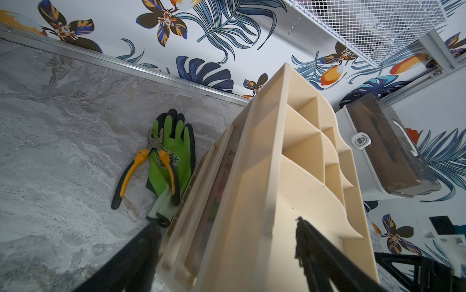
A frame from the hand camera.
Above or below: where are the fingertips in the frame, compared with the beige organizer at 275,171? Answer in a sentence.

In the frame, the fingertips are below the beige organizer at 275,171.

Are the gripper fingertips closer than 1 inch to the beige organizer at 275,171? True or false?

False

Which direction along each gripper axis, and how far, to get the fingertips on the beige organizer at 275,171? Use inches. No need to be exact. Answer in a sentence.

The hand-frame displacement from the fingertips to the beige organizer at 275,171 is 1 inch to the right, 1 inch up and 1 inch forward.

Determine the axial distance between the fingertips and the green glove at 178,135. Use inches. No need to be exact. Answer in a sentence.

The axial distance from the jaws to the green glove at 178,135 is 11 inches.

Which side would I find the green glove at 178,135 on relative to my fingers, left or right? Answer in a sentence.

The green glove at 178,135 is positioned to the gripper's left.

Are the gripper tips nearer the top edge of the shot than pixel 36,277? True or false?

True.

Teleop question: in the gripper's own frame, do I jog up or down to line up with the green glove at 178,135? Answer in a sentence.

To aim directly at the green glove at 178,135, the end effector must shift, in its own frame, down.

